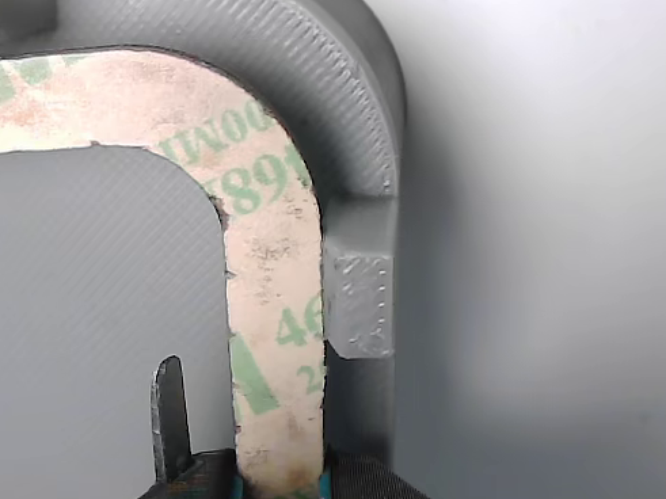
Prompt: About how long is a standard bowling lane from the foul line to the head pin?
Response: 60 feet, about 18 metres

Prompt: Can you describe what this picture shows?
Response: A close-up of a grey plastic part with a raised curved edge, a pale curved strip with green printing lying over it, and dark gripper parts at the bottom.

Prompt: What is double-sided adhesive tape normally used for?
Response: It is used to stick two surfaces together.

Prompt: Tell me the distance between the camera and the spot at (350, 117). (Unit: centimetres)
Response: roughly 11.5 cm

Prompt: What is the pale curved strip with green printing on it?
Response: Adhesive tape with a printed backing

